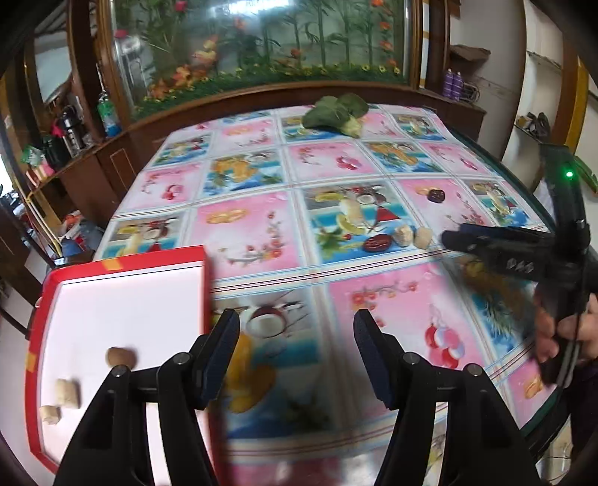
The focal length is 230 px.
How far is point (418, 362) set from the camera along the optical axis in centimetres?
6.9

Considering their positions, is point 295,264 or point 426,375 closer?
point 426,375

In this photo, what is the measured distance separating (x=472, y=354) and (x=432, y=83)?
1774 millimetres

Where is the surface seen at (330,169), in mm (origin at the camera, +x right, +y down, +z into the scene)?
(53, -128, 336)

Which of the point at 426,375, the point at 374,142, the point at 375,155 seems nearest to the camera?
the point at 426,375

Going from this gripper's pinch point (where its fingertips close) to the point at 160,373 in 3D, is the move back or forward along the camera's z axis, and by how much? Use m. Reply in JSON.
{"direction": "back", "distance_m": 0.069}

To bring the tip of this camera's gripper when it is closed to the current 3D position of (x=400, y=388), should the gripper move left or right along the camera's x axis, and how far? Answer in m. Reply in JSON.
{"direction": "right", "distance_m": 0.035}

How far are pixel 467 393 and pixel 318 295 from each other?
0.514ft

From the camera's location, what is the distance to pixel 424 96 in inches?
40.90

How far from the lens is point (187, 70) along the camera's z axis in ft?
2.764

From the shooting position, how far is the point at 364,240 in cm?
24.0

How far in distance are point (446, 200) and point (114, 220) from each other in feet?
1.678

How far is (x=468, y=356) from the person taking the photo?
14.5cm

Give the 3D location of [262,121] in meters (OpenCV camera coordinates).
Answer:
(-0.080, -0.312, 0.482)

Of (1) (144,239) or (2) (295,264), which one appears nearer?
(2) (295,264)

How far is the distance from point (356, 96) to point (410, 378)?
49.5 centimetres

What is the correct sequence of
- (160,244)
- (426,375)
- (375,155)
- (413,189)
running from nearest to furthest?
(426,375)
(160,244)
(413,189)
(375,155)

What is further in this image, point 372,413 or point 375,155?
point 375,155

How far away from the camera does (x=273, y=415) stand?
137mm

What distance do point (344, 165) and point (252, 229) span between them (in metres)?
0.189

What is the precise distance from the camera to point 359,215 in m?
0.267

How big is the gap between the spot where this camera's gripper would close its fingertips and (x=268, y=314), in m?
0.069

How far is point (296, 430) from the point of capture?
128 mm

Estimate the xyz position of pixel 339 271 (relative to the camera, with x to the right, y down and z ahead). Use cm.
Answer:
(4.1, 1.8, 21.7)

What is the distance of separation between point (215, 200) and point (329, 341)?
0.240 meters

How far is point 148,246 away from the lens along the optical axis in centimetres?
25.4

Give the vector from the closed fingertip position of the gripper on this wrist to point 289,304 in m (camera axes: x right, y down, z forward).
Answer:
(-0.006, 0.011, 0.067)
